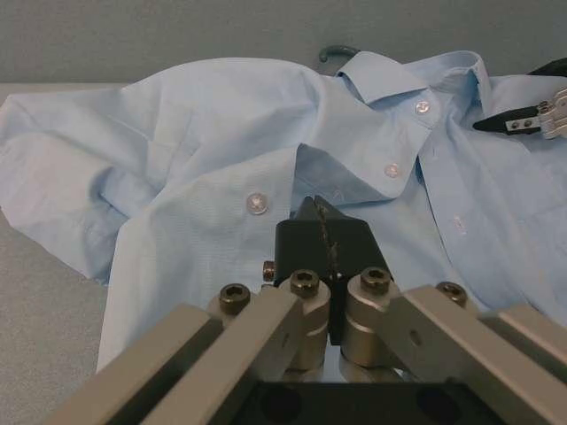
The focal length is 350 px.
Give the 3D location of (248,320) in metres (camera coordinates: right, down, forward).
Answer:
(-0.010, 0.029, 0.098)

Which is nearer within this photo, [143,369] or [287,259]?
[143,369]

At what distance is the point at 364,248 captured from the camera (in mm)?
153

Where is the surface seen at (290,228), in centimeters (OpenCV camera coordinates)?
(0.3, 0.6, 16.8)

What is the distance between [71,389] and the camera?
0.166 meters

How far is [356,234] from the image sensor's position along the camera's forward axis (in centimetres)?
16.4

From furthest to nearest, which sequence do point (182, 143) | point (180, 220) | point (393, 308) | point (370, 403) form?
point (182, 143)
point (180, 220)
point (393, 308)
point (370, 403)

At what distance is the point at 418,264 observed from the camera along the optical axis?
209 mm

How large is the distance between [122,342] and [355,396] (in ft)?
0.319

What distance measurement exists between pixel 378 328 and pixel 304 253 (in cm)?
4.4

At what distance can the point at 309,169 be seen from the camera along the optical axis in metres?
0.176

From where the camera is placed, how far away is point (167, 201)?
151mm

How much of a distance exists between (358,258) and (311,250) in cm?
2.0

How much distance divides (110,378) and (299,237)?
0.319 ft

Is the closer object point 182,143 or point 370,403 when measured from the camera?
point 370,403

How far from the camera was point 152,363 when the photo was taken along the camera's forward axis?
8.5cm

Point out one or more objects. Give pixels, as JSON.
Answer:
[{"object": "shirt", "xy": [266, 168]}]

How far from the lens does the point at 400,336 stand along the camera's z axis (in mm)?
110
